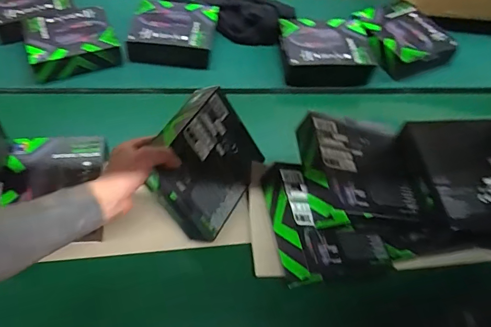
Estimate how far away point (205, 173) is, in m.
0.585
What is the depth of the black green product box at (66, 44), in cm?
87.5
